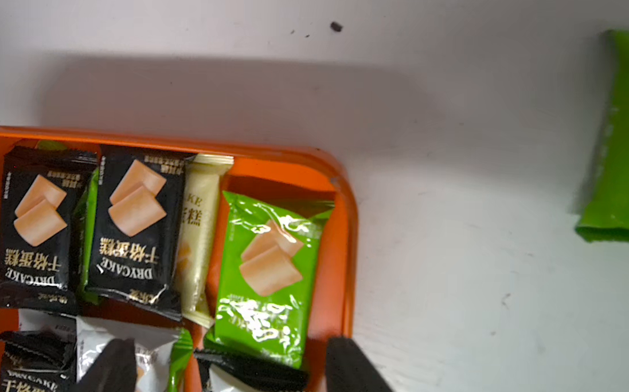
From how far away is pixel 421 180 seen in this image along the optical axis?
0.631ft

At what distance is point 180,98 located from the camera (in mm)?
189

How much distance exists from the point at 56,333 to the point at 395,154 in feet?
0.643

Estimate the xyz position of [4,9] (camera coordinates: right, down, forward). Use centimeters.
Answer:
(-18.2, -10.2, 18.3)

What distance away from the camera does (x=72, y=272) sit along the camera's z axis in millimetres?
177

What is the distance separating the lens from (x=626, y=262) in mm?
194

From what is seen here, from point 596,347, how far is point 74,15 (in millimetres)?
287

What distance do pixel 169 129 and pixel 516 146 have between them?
0.161 meters

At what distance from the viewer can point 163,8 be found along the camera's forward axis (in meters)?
0.183

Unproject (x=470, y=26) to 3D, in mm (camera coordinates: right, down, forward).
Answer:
(67, -71, 183)

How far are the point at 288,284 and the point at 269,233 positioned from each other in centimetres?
2.3

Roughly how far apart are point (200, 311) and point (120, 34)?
0.143 meters

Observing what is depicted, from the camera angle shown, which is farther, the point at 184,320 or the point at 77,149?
the point at 184,320

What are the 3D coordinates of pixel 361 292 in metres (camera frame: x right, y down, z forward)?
(0.020, 0.041, 0.200)

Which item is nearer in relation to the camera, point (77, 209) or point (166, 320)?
point (77, 209)

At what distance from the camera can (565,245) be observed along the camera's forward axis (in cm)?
19.4

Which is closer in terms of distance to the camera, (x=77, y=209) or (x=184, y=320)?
(x=77, y=209)

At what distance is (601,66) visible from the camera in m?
0.185

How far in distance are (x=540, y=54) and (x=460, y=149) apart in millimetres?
48

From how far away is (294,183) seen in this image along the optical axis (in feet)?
0.629

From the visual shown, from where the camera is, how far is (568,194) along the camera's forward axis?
0.628ft
